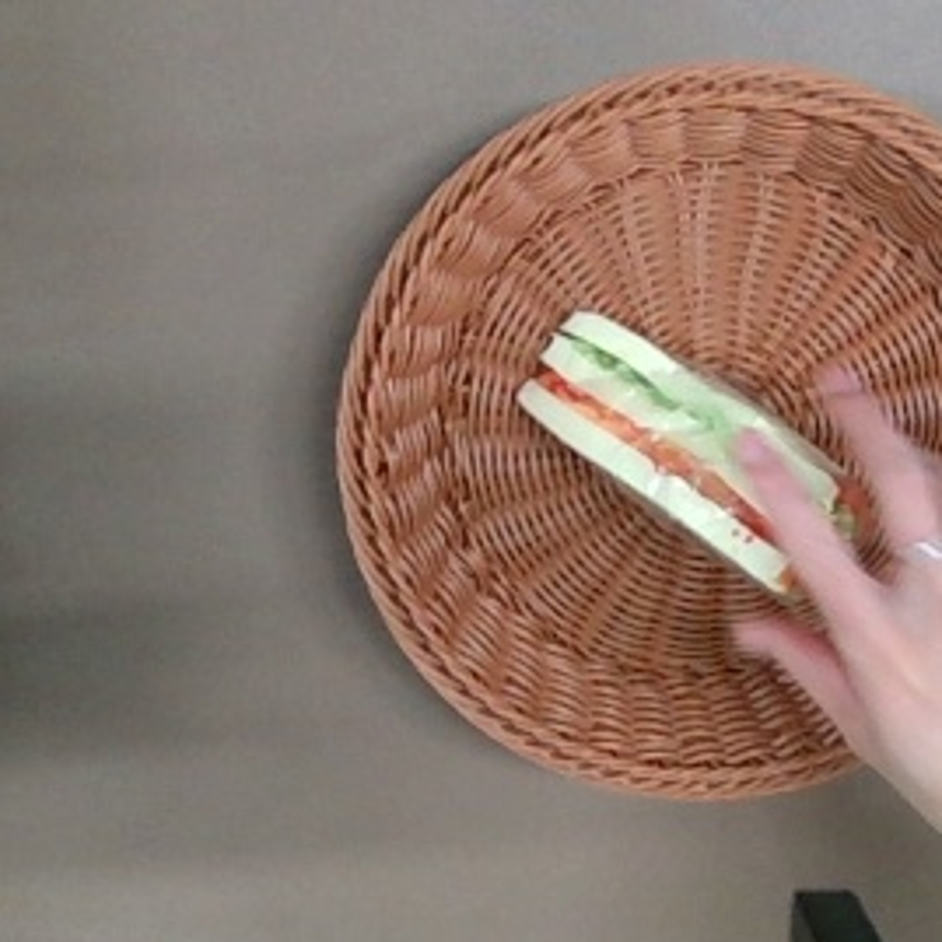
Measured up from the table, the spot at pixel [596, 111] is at 51 mm.
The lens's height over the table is 559 mm.
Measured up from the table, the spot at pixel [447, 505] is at 17 mm.
